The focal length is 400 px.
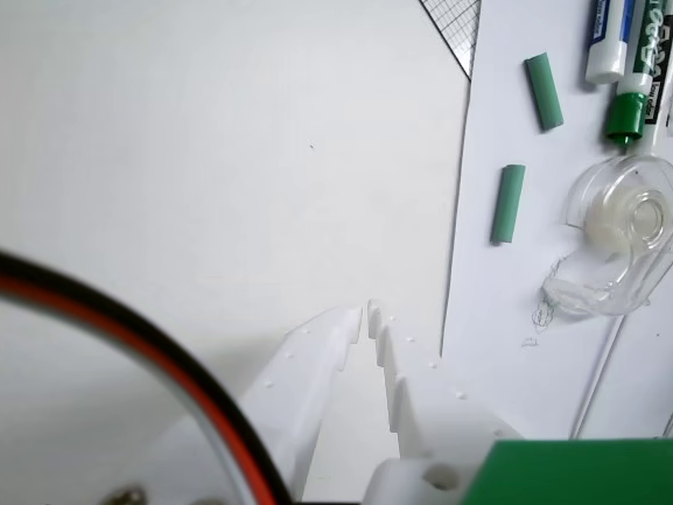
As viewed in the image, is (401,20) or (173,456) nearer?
(173,456)

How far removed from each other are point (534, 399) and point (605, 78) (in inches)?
7.48

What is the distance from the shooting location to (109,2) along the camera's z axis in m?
0.167

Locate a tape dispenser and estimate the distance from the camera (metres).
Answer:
(624, 233), 0.223 metres

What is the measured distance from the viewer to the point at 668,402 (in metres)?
0.275

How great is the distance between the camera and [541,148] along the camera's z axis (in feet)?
0.746

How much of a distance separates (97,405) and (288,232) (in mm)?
117

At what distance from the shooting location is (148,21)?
0.563ft

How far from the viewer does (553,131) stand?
22.8 cm

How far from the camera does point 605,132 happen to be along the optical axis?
23.4 centimetres

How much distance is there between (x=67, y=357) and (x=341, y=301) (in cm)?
12.7

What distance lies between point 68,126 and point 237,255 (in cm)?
8.7

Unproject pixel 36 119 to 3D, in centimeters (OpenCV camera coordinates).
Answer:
(-12.2, -5.4, 16.6)

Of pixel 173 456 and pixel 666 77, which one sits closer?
pixel 173 456

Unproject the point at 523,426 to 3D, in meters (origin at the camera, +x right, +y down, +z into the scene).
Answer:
(0.114, 0.107, 0.247)

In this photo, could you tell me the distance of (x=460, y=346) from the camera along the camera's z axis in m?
0.230

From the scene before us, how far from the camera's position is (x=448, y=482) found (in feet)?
0.222
